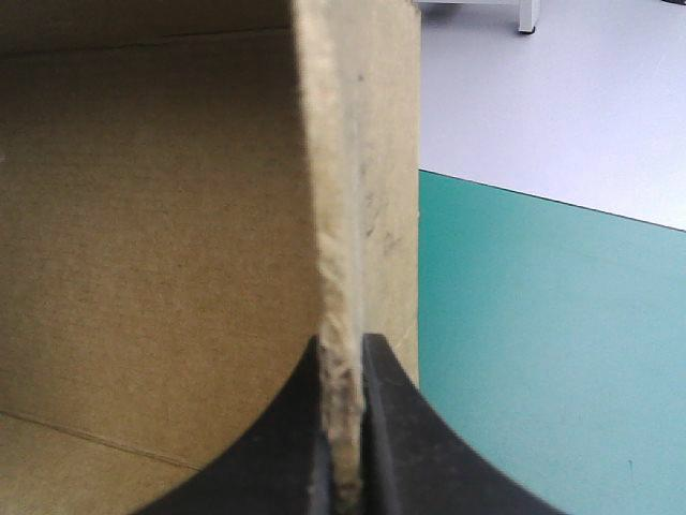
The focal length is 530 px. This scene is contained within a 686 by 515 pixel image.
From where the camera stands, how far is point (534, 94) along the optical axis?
185.3cm

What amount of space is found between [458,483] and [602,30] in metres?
2.236

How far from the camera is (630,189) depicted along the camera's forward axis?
1521mm

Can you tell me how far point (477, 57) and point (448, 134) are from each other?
420 millimetres

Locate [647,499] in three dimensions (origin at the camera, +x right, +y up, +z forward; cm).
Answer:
(20.9, -18.2, 36.4)

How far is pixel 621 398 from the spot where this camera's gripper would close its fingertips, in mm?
366

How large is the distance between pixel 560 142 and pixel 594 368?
4.665 feet

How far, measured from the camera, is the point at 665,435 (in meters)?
0.385

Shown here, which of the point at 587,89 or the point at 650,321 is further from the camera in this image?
the point at 587,89

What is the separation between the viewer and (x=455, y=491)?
6.4cm

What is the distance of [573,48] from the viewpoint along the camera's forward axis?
6.341 ft

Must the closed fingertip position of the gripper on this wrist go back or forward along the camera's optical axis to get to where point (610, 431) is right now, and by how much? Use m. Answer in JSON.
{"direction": "forward", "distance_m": 0.272}

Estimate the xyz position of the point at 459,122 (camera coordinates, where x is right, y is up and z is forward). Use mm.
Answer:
(414, 387, 1873)

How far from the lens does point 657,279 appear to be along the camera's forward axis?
0.455 metres

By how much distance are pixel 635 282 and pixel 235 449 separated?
0.468 m

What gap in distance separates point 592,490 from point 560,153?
145.9cm

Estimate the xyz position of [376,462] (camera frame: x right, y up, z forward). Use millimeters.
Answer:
(5, -32, 74)

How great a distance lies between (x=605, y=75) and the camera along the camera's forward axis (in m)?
1.806

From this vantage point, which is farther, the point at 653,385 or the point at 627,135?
the point at 627,135

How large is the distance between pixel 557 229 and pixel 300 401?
47.2 centimetres

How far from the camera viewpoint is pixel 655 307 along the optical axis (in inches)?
17.40

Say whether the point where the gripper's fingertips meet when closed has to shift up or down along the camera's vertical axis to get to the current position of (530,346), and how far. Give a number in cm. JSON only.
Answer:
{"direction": "down", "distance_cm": 6.3}

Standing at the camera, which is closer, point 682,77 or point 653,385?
point 653,385

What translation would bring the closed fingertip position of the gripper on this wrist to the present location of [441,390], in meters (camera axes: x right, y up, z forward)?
(0.081, -0.099, 0.321)

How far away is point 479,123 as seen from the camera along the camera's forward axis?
72.67 inches
